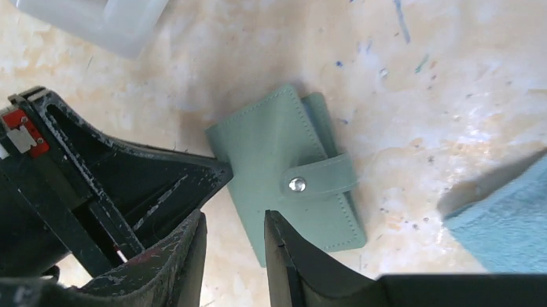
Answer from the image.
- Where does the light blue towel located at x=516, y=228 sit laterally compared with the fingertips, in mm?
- Right 136 millimeters
